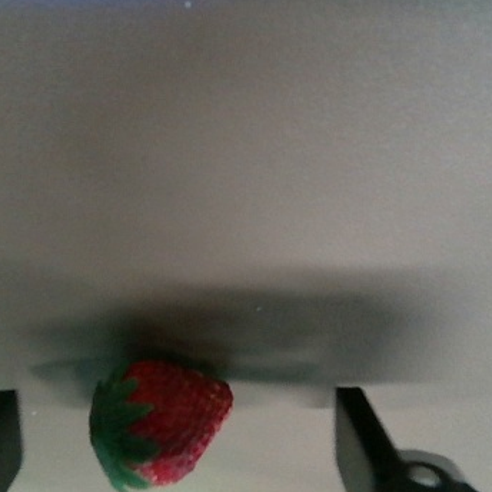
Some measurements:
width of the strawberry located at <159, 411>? ~3.8 cm
